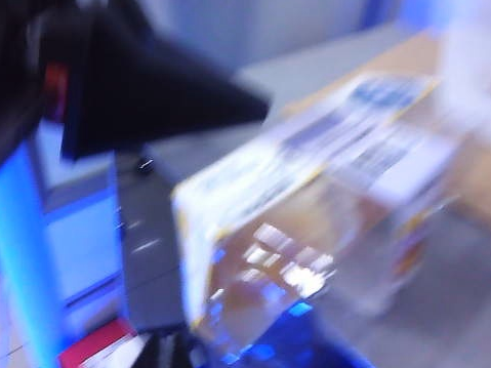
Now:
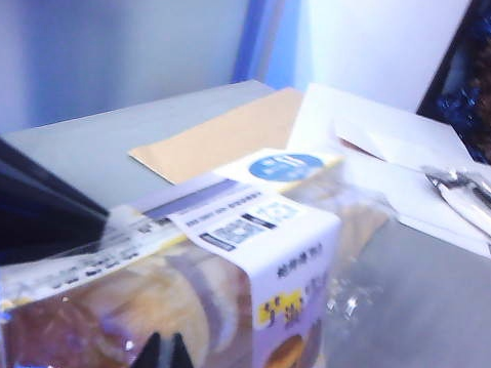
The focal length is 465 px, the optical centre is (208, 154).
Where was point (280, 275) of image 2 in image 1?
moved
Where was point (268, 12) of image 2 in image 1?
out of view
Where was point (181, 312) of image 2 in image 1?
moved
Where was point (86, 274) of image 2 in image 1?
moved
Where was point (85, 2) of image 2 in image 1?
out of view
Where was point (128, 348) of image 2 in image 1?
moved
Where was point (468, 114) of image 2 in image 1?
out of view
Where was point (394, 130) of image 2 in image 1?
out of view
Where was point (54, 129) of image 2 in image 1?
hidden
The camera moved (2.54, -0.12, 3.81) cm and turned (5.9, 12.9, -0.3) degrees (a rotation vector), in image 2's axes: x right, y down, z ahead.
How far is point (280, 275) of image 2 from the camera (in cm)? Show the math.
In image 1: it moved, so can't triangulate
Depth ~ 12.5 cm
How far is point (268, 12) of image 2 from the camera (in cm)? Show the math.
In image 1: out of view, so can't triangulate
Depth ~ 69.8 cm
